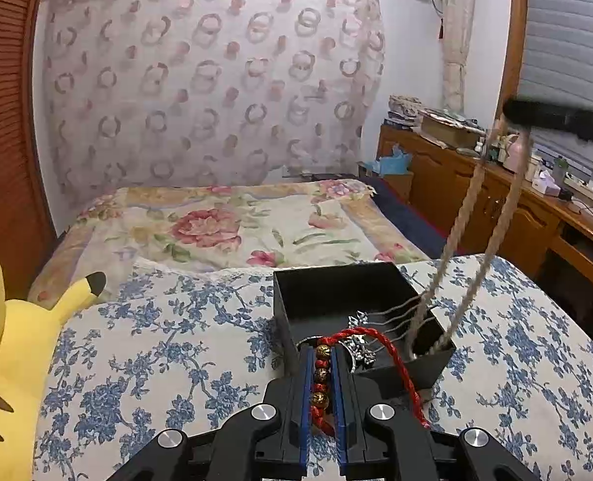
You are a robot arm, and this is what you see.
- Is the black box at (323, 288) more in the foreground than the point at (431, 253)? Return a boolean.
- true
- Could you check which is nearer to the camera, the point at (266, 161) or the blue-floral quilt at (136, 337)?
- the blue-floral quilt at (136, 337)
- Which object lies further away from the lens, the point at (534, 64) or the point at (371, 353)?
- the point at (534, 64)
